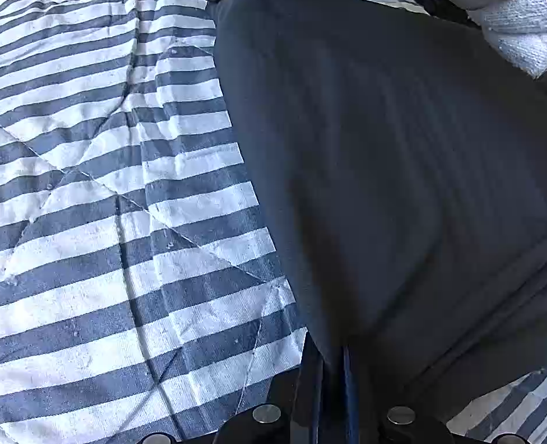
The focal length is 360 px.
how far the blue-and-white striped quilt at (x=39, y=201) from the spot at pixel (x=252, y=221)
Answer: 84 millimetres.
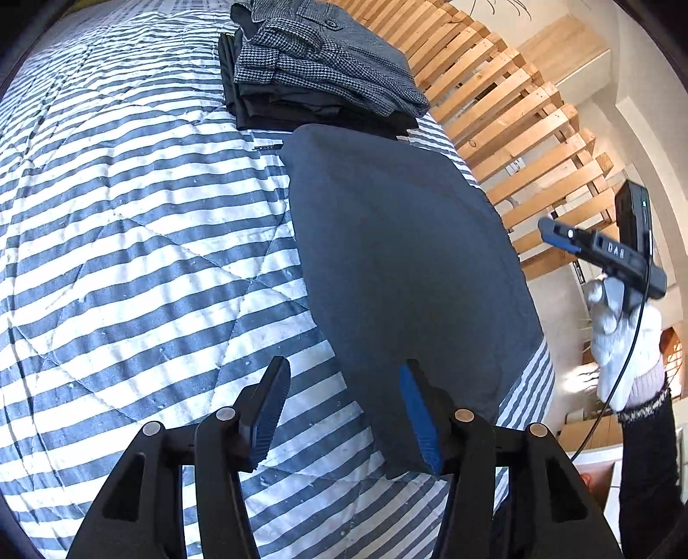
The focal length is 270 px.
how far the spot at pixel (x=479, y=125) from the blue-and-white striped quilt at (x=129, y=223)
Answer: 657 millimetres.
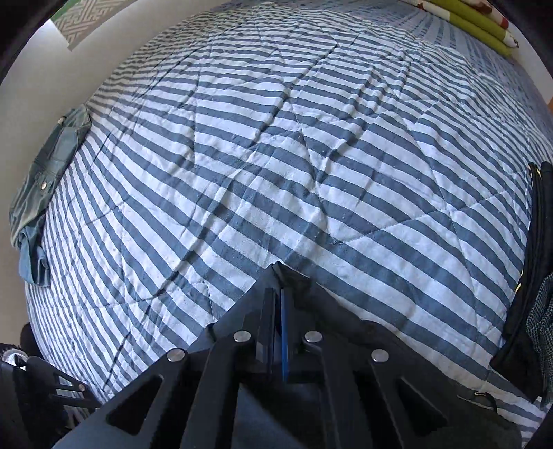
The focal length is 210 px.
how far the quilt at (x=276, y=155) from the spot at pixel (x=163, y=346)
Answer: 155 millimetres.
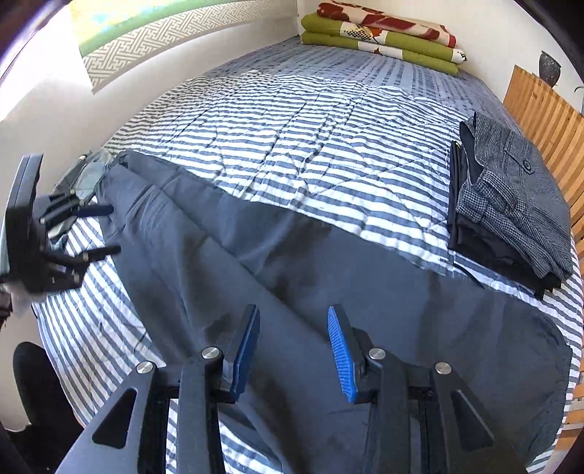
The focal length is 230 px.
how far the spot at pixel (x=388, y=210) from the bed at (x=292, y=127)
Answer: 200 millimetres.
